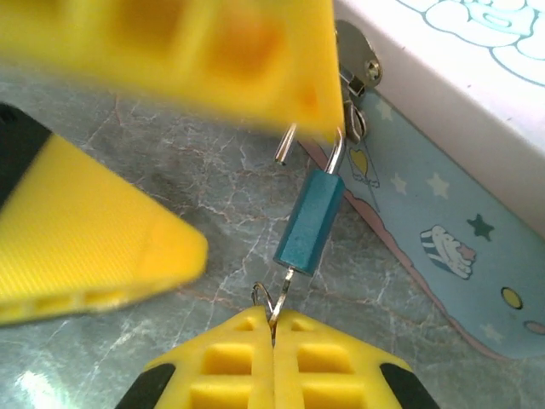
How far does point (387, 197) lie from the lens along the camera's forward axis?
0.106m

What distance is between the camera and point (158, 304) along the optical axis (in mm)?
118

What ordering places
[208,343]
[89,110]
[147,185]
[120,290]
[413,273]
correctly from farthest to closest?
[89,110]
[147,185]
[413,273]
[120,290]
[208,343]

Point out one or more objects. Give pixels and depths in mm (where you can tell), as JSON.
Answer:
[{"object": "cartoon tin", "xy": [443, 214], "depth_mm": 86}, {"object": "key", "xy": [285, 285]}, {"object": "teal padlock", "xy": [308, 221], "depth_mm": 85}]

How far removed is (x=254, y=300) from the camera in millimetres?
116

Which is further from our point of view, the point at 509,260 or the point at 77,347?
the point at 77,347

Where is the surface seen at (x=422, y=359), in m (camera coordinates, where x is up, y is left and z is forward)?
(-0.050, -0.047, 0.106)

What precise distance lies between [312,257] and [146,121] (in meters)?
0.120

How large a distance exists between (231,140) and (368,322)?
0.096 metres

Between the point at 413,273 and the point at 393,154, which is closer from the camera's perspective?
the point at 393,154

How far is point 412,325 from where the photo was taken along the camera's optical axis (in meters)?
0.111

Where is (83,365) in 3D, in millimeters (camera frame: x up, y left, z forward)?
(-54, 63, 109)

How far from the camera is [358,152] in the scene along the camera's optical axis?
105mm

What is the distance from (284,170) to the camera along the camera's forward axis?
0.144 metres

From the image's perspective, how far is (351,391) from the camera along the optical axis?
0.194ft

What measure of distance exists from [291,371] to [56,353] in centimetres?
9.3

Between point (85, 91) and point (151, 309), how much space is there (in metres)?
0.126

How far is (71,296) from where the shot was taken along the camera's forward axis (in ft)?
0.286
